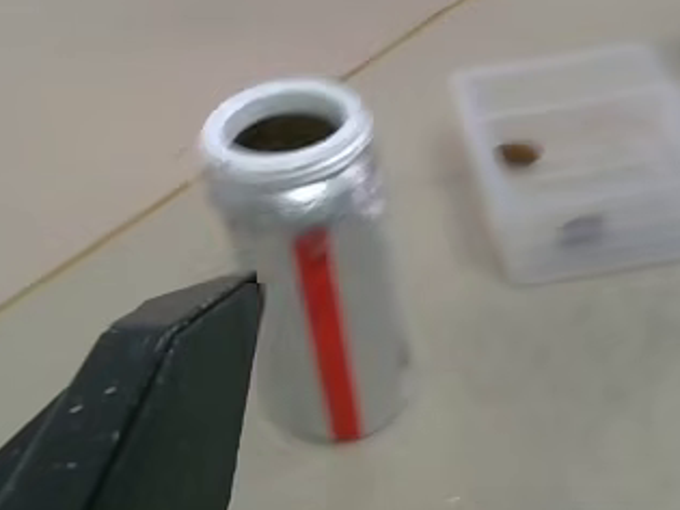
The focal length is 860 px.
1. For this image, determine the depth of pixel x=536, y=299.
12.1 inches
2. Which would the camera see as farther away: pixel x=93, y=275 or pixel x=374, y=357?
pixel x=93, y=275
3. So how far away from us is pixel x=357, y=156 in this picture?
9.2 inches
